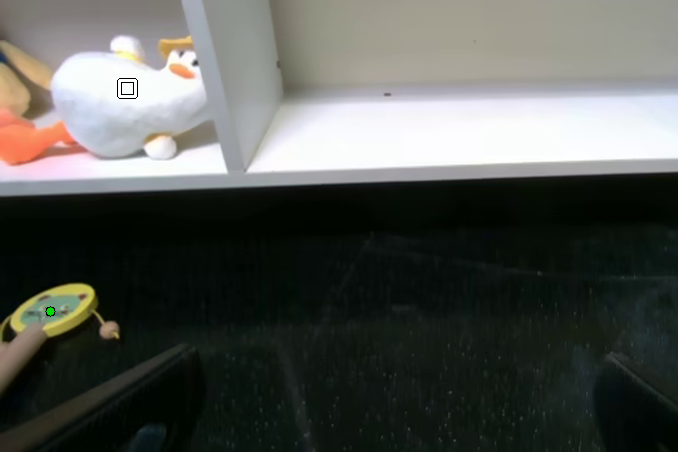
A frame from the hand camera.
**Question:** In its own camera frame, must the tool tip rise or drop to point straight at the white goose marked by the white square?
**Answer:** up

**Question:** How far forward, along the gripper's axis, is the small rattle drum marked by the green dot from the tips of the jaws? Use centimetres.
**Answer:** 15.0 centimetres

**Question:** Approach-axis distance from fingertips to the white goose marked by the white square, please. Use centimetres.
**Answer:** 22.0 centimetres

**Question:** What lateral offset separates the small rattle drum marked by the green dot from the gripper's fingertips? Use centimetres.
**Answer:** left 25.2 centimetres

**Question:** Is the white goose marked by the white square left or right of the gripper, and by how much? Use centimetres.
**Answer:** left 19.4 centimetres

